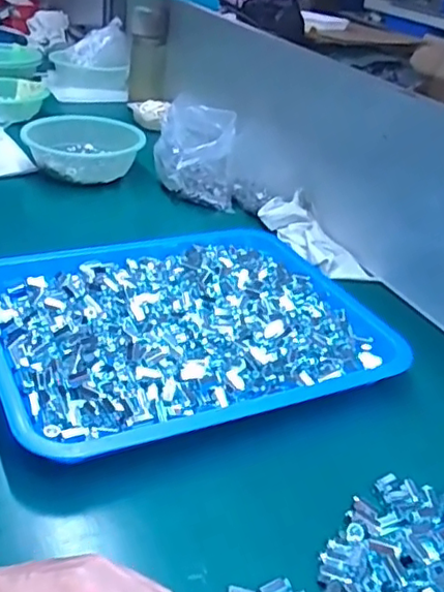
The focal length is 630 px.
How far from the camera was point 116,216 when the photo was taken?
96.3cm

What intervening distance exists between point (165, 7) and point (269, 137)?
0.410 metres

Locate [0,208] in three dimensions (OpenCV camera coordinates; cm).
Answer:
(-33.0, -13.2, 91.1)

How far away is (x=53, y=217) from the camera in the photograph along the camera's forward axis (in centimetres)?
93.5

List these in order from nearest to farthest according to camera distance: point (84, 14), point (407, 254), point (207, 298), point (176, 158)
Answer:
point (207, 298) < point (407, 254) < point (176, 158) < point (84, 14)

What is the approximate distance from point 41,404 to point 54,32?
1520mm

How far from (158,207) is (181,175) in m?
0.071

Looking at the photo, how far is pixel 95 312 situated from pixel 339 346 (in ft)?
0.787

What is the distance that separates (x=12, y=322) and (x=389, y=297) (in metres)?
0.450

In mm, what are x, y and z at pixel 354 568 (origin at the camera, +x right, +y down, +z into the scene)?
(89, 184, 431)

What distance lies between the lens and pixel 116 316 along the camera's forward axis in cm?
57.8

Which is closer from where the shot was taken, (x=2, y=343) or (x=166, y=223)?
(x=2, y=343)

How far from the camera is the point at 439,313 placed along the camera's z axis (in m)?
0.731

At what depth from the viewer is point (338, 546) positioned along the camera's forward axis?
447 millimetres

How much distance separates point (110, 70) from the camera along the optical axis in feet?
4.370

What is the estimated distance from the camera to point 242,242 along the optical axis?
765 mm

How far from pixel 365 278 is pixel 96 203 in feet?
1.398

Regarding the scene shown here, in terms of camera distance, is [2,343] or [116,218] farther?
[116,218]

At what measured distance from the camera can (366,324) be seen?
669 millimetres

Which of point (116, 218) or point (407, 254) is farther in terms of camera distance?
point (116, 218)

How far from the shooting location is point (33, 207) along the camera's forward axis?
93.1cm

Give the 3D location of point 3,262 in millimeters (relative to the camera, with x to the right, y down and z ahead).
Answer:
(-236, -36, 660)

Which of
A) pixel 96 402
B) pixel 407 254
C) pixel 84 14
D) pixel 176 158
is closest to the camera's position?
pixel 96 402
